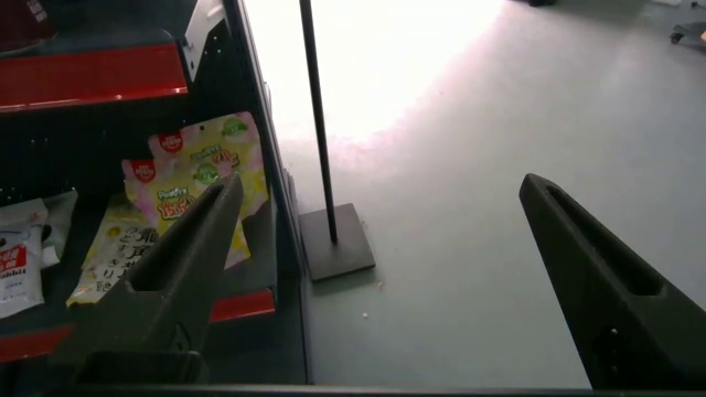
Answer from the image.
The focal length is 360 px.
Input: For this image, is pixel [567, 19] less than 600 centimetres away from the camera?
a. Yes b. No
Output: a
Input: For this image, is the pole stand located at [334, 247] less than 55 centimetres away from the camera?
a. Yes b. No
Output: b
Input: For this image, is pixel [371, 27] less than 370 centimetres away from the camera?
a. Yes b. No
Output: a
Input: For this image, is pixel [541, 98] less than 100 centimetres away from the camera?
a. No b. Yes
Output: a
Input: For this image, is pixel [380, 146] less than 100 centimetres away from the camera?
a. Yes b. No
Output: b
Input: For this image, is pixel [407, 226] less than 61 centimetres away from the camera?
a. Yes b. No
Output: b
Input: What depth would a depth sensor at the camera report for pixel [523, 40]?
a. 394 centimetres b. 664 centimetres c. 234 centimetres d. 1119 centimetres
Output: c
